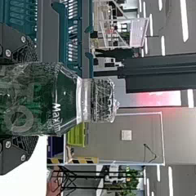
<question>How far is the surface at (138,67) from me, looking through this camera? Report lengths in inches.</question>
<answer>Roughly 61.3 inches.</answer>
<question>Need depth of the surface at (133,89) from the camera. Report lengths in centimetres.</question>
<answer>That's 165.9 centimetres.</answer>
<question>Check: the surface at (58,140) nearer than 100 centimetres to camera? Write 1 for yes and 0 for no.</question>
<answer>0</answer>
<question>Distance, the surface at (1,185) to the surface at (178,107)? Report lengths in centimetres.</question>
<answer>Roughly 210.4 centimetres.</answer>
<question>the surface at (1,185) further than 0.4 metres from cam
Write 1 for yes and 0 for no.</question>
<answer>1</answer>
